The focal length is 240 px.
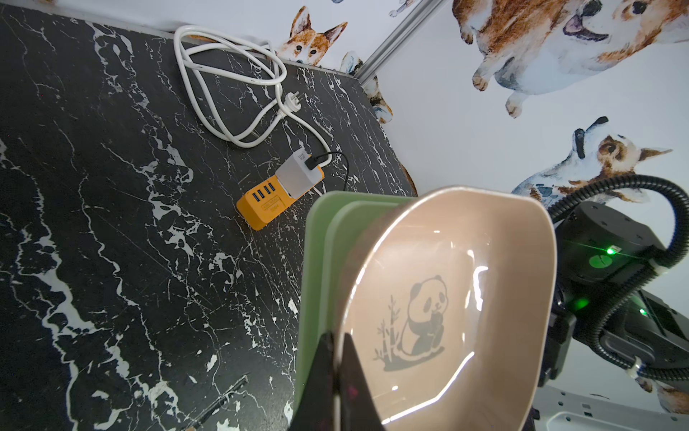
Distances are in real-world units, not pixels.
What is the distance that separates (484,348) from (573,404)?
1.182 feet

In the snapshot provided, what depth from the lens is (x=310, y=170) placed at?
337 millimetres

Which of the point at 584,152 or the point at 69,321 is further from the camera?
the point at 584,152

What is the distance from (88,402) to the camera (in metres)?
0.20

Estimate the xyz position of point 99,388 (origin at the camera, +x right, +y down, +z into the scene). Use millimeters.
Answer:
(-198, 139, 201)

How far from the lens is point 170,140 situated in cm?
30.6

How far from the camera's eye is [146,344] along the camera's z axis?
9.01 inches

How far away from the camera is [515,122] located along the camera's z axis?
1.884 ft

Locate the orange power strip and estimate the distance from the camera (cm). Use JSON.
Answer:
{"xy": [261, 211], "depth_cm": 32.4}

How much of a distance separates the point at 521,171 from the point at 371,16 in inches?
19.92

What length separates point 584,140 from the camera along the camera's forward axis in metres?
0.51

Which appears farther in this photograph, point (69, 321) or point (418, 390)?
point (69, 321)

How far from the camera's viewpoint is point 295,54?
0.57 metres

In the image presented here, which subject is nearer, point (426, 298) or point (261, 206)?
point (426, 298)

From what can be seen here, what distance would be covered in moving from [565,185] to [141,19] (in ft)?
2.76

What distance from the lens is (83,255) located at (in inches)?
8.68

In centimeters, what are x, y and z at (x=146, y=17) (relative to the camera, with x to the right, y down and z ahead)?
(-27.0, -25.5, 34.1)

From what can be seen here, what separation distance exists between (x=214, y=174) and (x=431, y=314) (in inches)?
12.14
